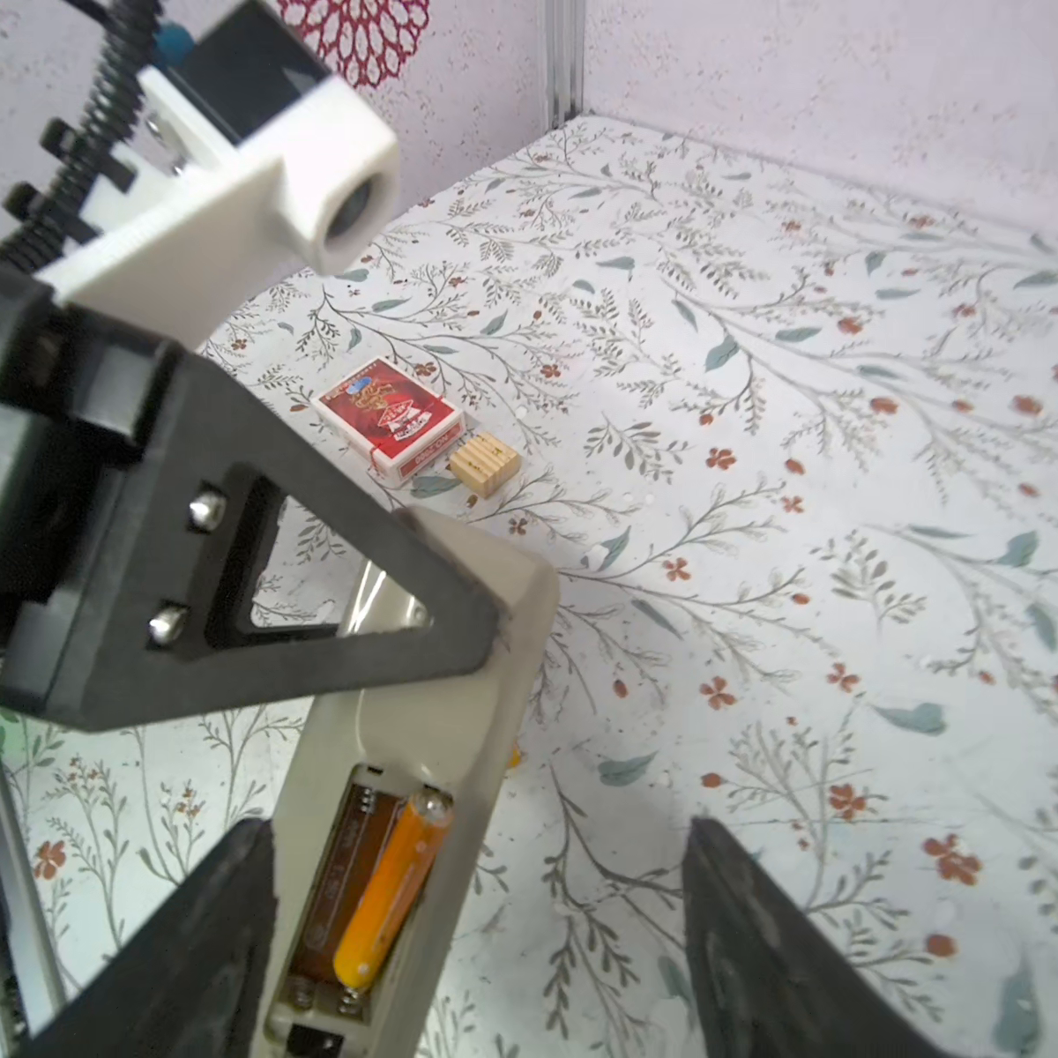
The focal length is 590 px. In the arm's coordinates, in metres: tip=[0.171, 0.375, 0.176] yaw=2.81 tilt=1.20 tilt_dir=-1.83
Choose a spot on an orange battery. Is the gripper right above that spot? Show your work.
Orange battery: at (423, 824)
Going straight down, the gripper lands at: (547, 976)
Gap right in the image ≈ -0.017 m
Gap up in the image ≈ 0.014 m
Image right, in the arm's axes = (cos(yaw), sin(yaw)) = (cos(2.81), sin(2.81)) = (-0.946, 0.326)
Image up, in the arm's axes = (-sin(yaw), cos(yaw)) = (-0.326, -0.946)
Move = gap right * image right + gap up * image up = -0.017 * (-0.946, 0.326) + 0.014 * (-0.326, -0.946) = (0.012, -0.019) m
New position = tip + move = (0.171, 0.375) + (0.012, -0.019) = (0.183, 0.356) m
Distance to move = sqrt(0.012^2 + (-0.019)^2) = 0.022 m
Lined up (within 0.02 m)? 0.022 >= 0.02, so no
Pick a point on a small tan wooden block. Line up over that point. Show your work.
Small tan wooden block: at (481, 460)
Going straight down, the gripper lands at: (547, 976)
Gap right in the image ≈ -0.018 m
Gap up in the image ≈ 0.228 m
Image right, in the arm's axes = (cos(yaw), sin(yaw)) = (cos(2.81), sin(2.81)) = (-0.946, 0.326)
Image up, in the arm's axes = (-sin(yaw), cos(yaw)) = (-0.326, -0.946)
Move = gap right * image right + gap up * image up = -0.018 * (-0.946, 0.326) + 0.228 * (-0.326, -0.946) = (-0.057, -0.222) m
New position = tip + move = (0.171, 0.375) + (-0.057, -0.222) = (0.114, 0.153) m
Distance to move = sqrt((-0.057)^2 + (-0.222)^2) = 0.229 m
Already lined up (within 0.02 m)? 0.229 >= 0.02, so no
